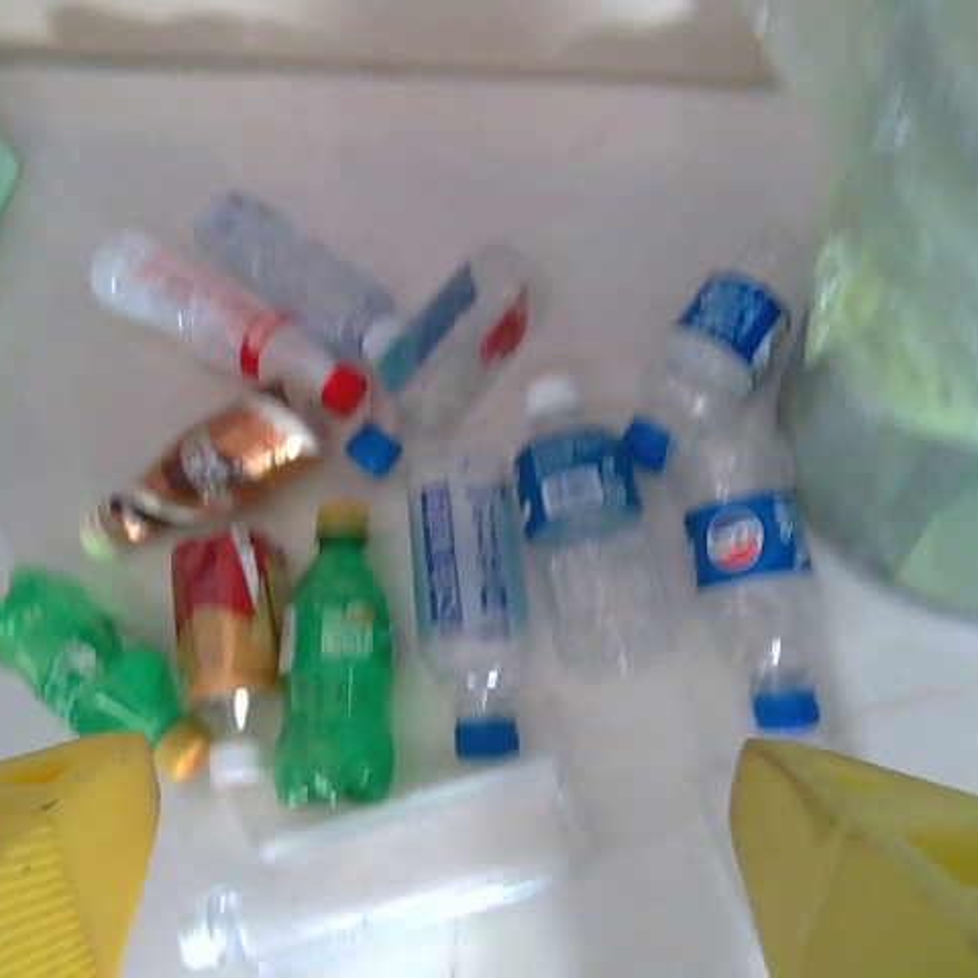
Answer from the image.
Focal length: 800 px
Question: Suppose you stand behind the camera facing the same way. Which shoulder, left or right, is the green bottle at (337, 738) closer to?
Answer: Left

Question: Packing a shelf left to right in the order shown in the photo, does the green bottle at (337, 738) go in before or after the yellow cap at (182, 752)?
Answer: After

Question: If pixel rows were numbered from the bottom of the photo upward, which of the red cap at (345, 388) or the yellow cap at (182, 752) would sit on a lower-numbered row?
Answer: The yellow cap

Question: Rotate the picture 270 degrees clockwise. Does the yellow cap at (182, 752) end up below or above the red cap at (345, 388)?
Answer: Below

